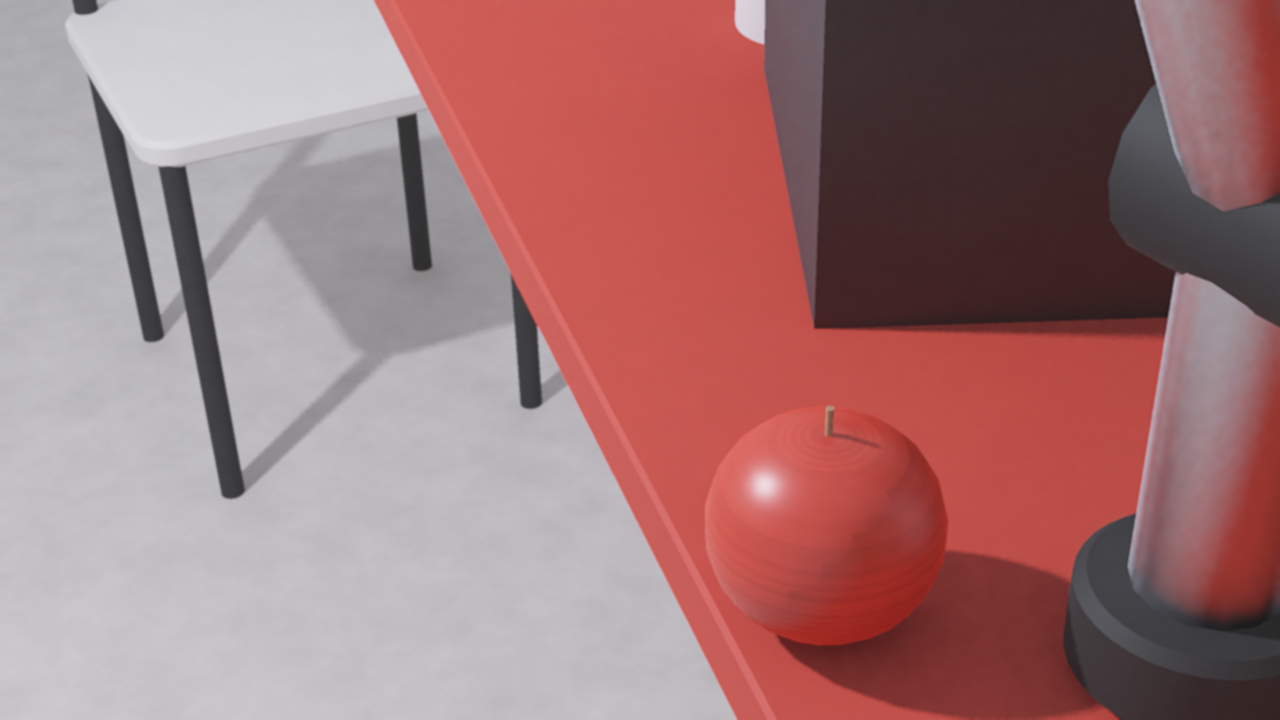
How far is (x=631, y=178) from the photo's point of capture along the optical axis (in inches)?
34.11

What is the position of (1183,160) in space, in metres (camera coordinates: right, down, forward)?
(0.141, -0.052, 0.465)

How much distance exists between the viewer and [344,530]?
203.4 centimetres

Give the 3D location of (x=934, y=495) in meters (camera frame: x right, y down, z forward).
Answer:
(0.093, 0.043, 0.567)

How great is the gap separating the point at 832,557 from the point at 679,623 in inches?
53.62

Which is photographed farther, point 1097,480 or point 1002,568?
point 1097,480

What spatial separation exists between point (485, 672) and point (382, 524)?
0.28m

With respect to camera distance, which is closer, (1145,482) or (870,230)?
(1145,482)

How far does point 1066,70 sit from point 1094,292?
0.337 ft

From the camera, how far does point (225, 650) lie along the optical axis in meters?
1.87

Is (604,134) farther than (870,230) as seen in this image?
Yes

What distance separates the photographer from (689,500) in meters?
0.66

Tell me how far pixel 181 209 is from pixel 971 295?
51.06 inches

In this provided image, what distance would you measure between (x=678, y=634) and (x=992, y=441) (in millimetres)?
1226

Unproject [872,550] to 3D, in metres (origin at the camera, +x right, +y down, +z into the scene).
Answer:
(0.071, 0.058, 0.548)

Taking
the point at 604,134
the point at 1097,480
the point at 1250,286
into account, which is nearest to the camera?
the point at 1250,286

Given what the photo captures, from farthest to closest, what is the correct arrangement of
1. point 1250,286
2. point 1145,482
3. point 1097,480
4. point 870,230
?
point 870,230
point 1097,480
point 1145,482
point 1250,286

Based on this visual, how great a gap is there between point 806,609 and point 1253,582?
0.13m

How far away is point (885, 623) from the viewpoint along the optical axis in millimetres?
565

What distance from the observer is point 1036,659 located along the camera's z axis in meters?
0.58

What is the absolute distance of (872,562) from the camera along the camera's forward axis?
548mm

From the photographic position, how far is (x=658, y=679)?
182.2 cm

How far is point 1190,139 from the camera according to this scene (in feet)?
1.49
